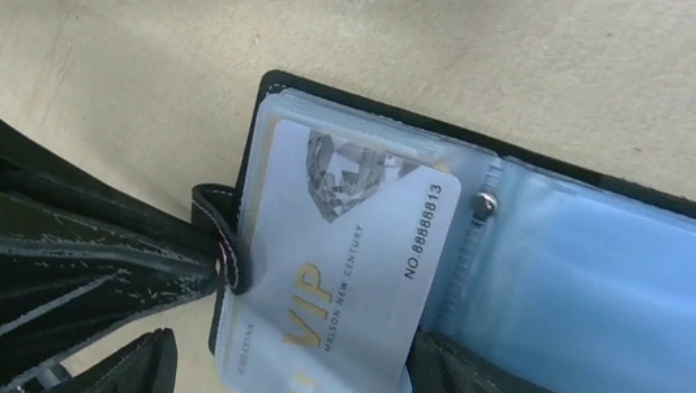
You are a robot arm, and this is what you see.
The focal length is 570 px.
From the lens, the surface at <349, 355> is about 15 centimetres away.
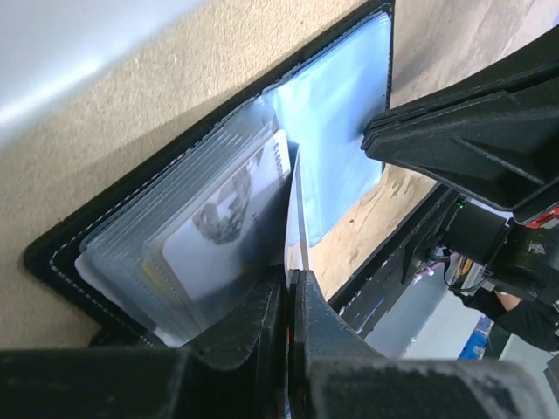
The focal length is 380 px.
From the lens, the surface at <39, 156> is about 9 centimetres away.
